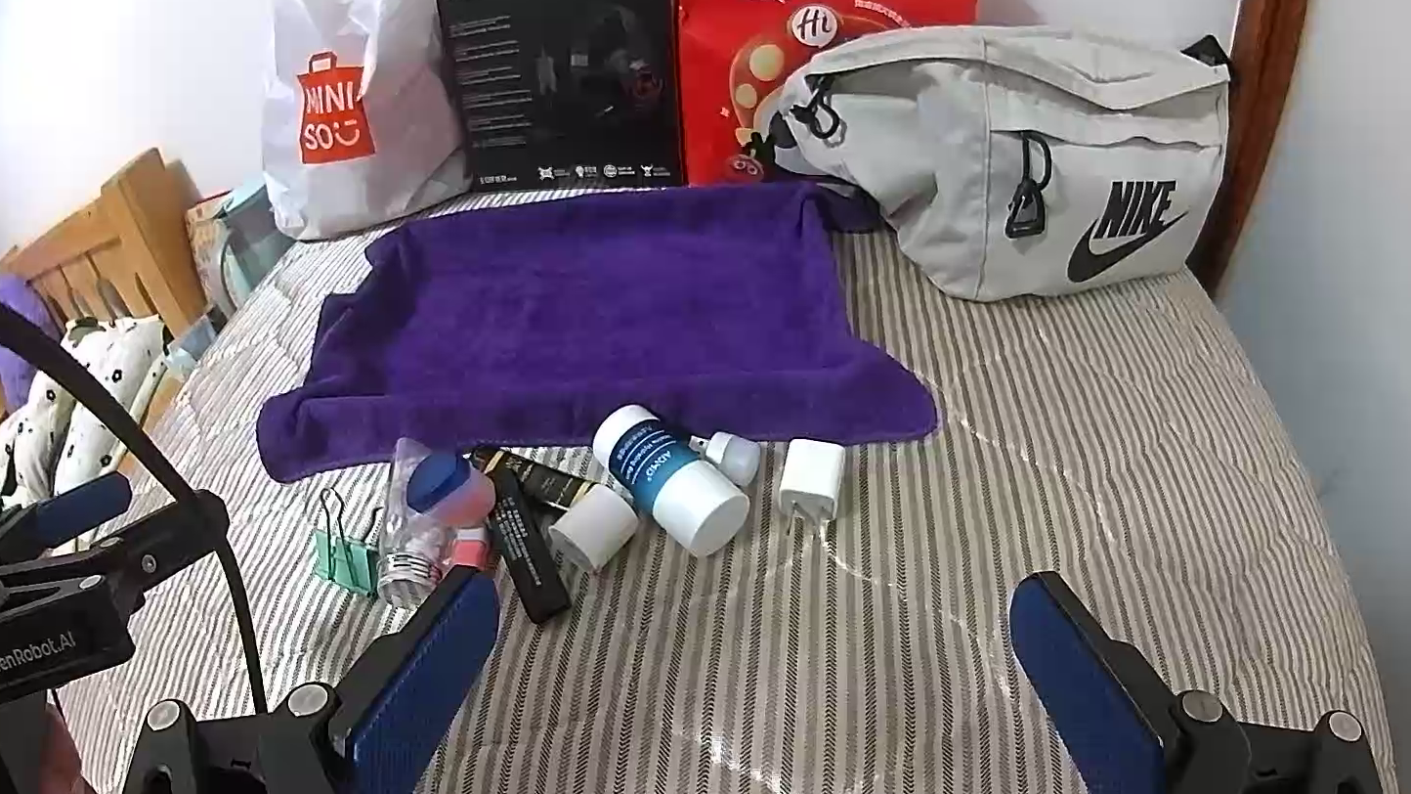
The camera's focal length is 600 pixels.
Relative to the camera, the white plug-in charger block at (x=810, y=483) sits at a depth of 26.9 cm.
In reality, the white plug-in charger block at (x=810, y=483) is 2.8 cm wide.
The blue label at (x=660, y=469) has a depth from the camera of 26.3 cm.
